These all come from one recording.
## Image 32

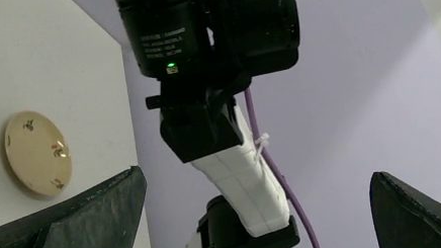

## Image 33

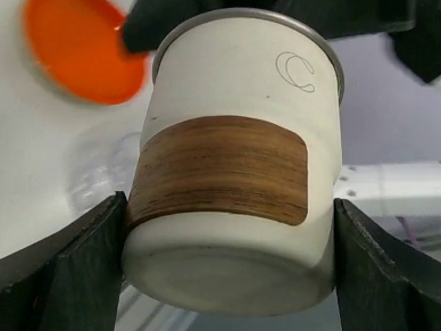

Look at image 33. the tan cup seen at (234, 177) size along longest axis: 9.7 cm
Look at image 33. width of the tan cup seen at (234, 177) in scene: 6.3 cm
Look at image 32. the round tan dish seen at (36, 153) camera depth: 68.2 cm
